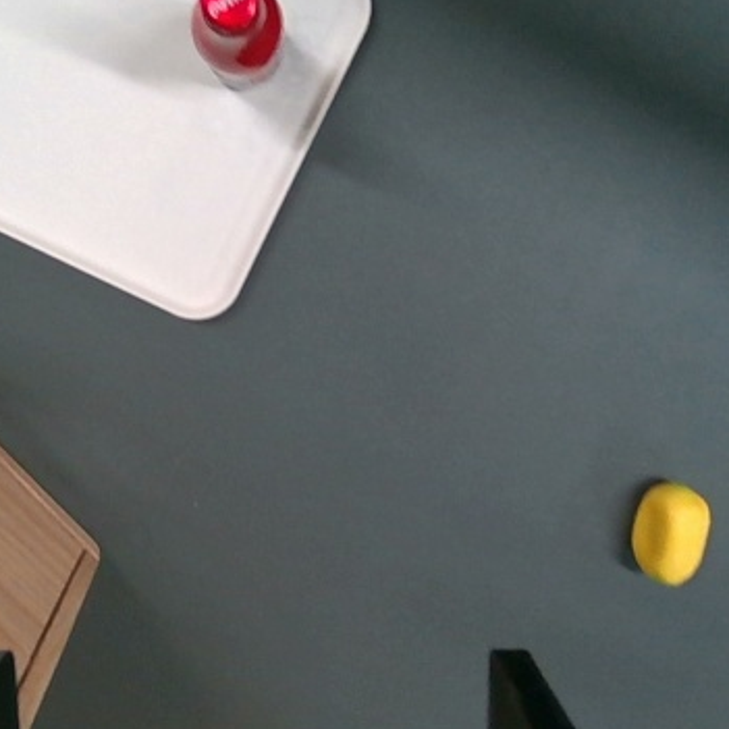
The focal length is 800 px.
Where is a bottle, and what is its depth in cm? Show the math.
Location: (235, 15)
Endpoints: (192, 29), (281, 29)
Span in the image = 281 - 192 = 89 px
True span ≈ 4.8 cm
Depth = focal length × true span / span in the image = 800 × 4.8 / 89 = 43.1 cm
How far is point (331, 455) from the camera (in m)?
0.631
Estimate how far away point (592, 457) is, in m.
0.641
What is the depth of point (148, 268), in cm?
58.3
